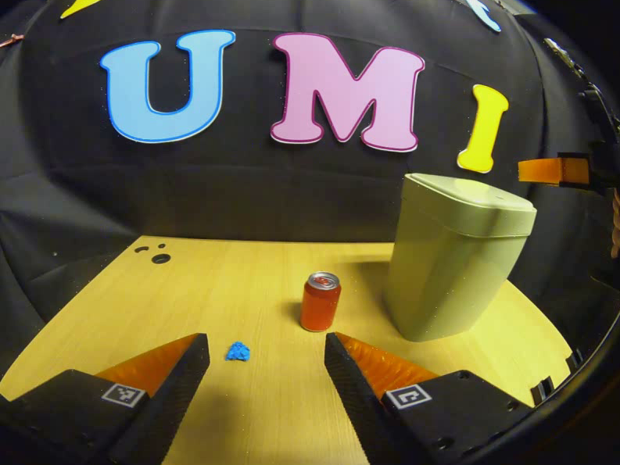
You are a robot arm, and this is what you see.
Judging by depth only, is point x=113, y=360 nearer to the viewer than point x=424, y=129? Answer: Yes
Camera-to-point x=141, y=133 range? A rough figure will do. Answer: 18 inches
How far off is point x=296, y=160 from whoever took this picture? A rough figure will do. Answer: 23 inches
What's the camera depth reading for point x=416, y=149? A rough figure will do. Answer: 23 inches
